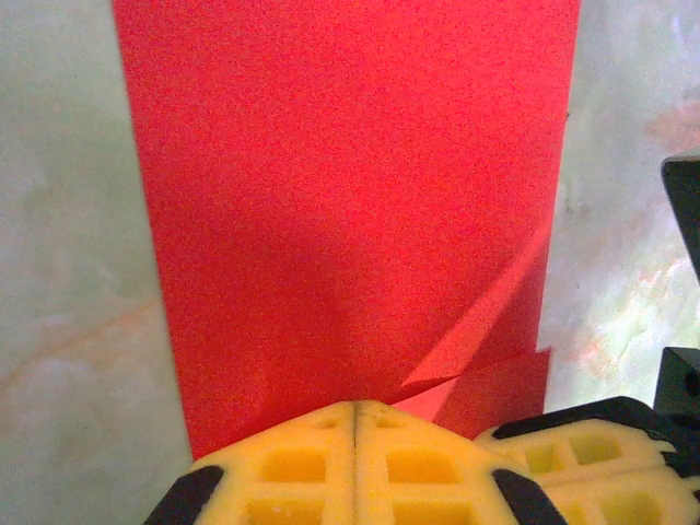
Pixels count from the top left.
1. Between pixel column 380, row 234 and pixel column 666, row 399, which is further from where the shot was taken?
Pixel column 666, row 399.
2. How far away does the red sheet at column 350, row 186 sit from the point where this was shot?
Roughly 8.1 cm.
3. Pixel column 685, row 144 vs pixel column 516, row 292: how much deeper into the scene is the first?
Roughly 5.7 cm.
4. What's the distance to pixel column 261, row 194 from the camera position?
Roughly 7.1 cm.
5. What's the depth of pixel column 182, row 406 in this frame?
Roughly 7.0 cm.
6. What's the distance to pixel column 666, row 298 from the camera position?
Roughly 20.8 cm.
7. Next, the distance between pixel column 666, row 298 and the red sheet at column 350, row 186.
Roughly 20.3 cm.
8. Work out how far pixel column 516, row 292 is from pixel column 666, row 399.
Roughly 5.8 cm.
